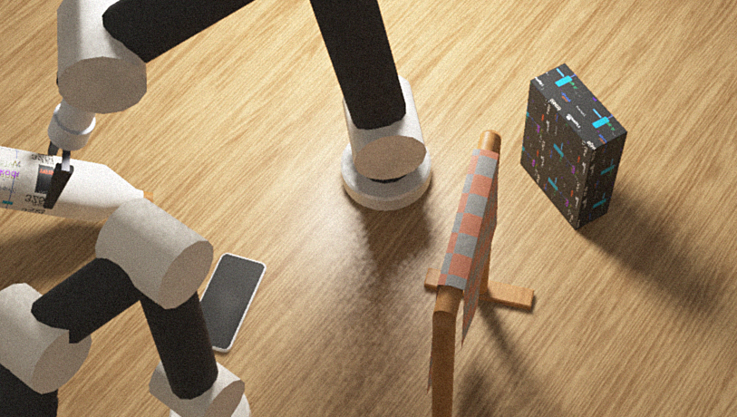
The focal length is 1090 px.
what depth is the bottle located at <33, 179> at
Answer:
about 5.1 ft
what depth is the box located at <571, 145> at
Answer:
about 5.1 ft
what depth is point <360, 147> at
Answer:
about 5.2 ft
